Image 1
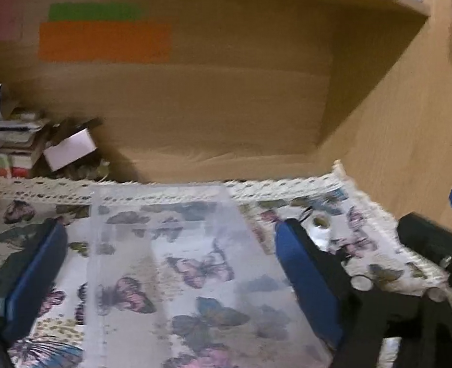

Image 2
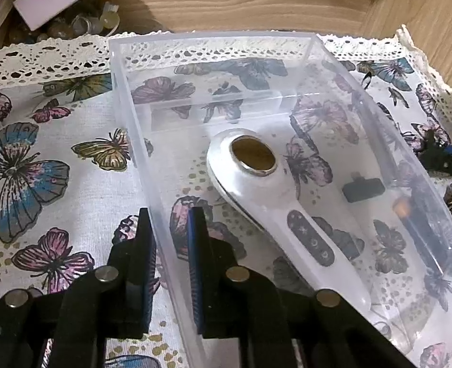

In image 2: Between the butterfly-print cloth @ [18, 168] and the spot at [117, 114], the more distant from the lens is the spot at [117, 114].
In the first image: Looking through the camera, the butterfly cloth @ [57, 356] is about 19.2 cm away.
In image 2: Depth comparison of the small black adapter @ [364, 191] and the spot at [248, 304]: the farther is the small black adapter @ [364, 191].
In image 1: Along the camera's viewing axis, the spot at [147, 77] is 42.5 cm out.
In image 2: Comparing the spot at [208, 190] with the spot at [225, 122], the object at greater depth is the spot at [225, 122].
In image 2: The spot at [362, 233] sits 20.7 cm from the camera.
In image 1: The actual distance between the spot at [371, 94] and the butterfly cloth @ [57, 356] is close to 54.4 cm.
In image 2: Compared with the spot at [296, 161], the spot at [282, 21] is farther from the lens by 14.1 cm.
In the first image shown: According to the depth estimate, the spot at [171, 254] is 34.8 cm from the camera.
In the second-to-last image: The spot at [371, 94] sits 43.8 cm from the camera.
